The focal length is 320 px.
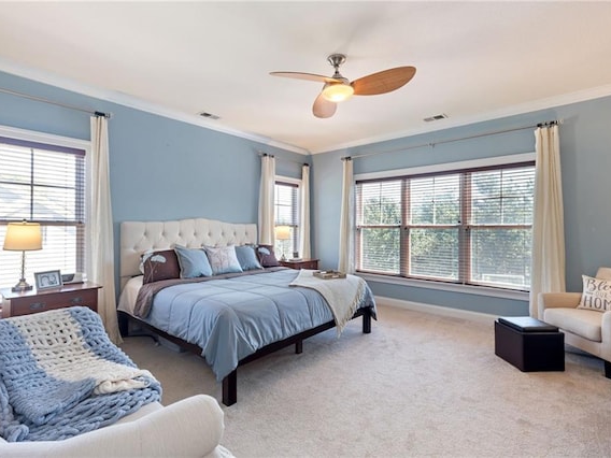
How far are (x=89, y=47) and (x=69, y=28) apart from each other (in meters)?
0.26

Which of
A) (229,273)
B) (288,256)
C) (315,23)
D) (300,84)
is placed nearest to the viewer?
(315,23)

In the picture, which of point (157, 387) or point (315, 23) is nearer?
point (157, 387)

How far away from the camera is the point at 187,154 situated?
4402 millimetres

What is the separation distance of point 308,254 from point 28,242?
412cm

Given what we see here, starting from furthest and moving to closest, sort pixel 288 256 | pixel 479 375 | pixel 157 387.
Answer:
pixel 288 256 > pixel 479 375 > pixel 157 387

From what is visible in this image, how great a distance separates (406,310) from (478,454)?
10.4 ft

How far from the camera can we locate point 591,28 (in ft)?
7.87

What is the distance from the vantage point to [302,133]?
518 cm

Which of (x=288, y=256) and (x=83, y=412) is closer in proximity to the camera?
(x=83, y=412)

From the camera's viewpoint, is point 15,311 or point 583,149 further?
point 583,149

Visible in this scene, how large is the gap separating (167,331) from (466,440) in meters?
2.39

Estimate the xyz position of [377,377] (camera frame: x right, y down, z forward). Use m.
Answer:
(0.62, 1.28, 2.73)

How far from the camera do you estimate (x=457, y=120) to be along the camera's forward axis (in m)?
4.47

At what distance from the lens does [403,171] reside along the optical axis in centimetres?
503

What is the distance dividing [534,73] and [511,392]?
2.97m

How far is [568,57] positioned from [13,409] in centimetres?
438

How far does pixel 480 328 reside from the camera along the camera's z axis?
405cm

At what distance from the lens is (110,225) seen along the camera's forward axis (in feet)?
11.5

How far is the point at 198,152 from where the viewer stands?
178 inches

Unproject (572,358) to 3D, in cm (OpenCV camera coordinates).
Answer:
(263, 127, 312)

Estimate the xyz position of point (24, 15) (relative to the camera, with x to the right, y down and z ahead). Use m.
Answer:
(-2.03, -1.54, 2.29)

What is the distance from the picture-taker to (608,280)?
10.6 ft
